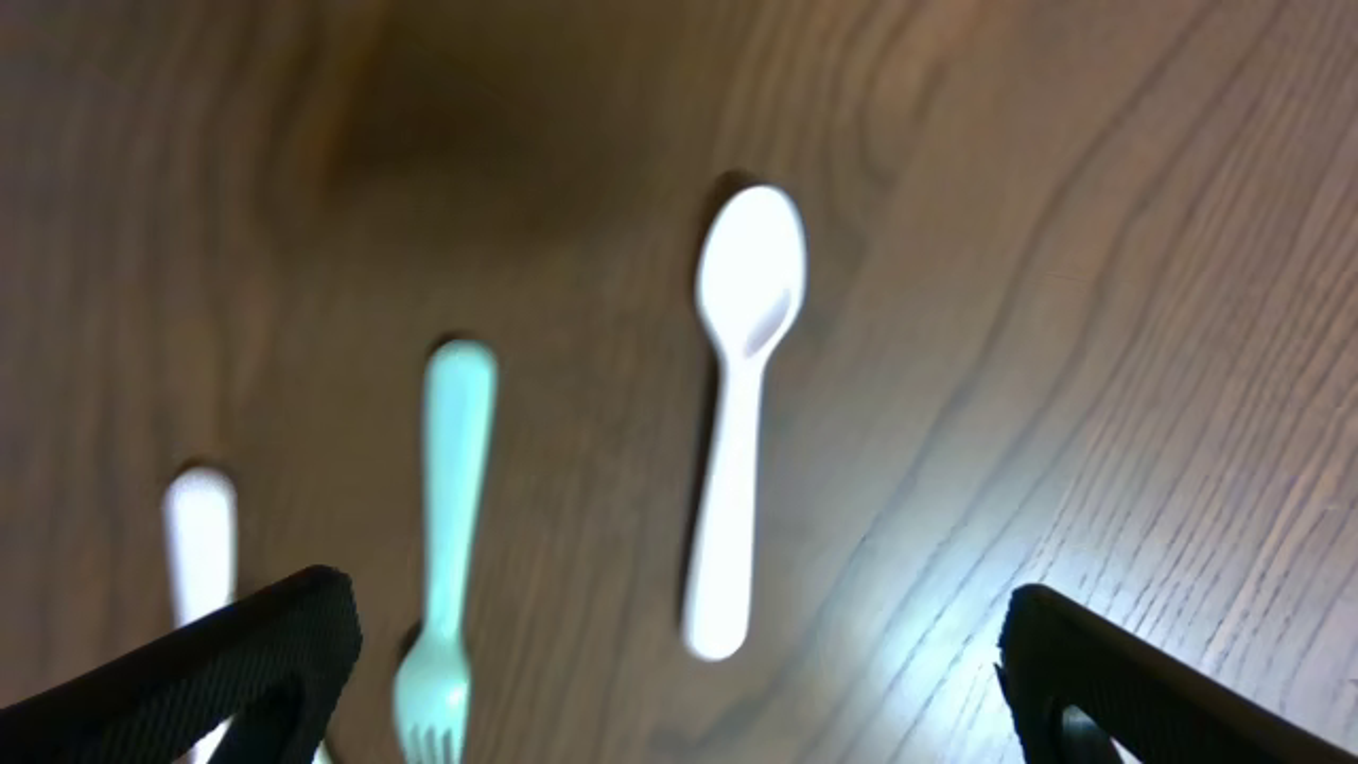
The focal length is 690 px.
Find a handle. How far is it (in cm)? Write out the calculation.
Location: (724, 533)
Edges: (712, 658), (741, 363)
Apparent size = √((741 - 712)² + (658 - 363)²) = 296 px
True size ≈ 10.5 cm
Depth = focal length × true size / apparent size = 690 × 10.5 / 296 = 24.5 cm
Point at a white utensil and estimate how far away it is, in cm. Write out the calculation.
Location: (752, 268)
Edges: (704, 659), (763, 187)
Apparent size = √((763 - 704)² + (659 - 187)²) = 476 px
True size ≈ 16.3 cm
Depth = focal length × true size / apparent size = 690 × 16.3 / 476 = 23.6 cm
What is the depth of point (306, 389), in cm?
23.9
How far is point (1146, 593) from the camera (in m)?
0.24
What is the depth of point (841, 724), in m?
0.24
